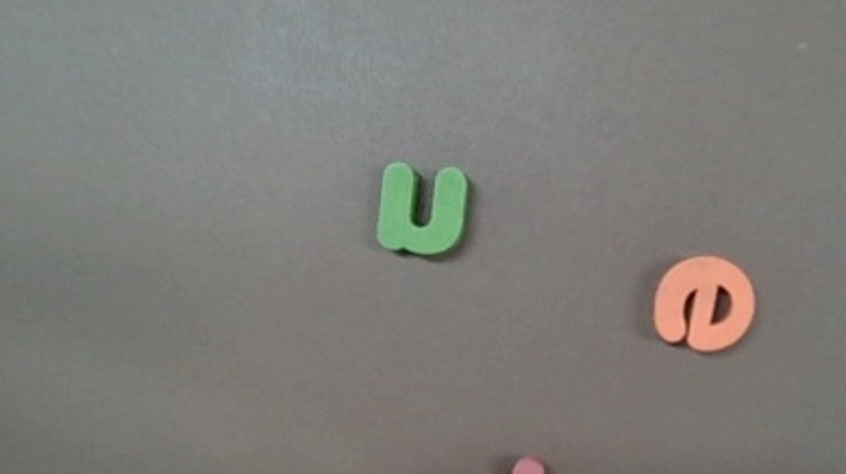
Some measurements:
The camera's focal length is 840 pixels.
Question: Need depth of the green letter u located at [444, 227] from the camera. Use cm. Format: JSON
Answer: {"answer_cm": 23.2}

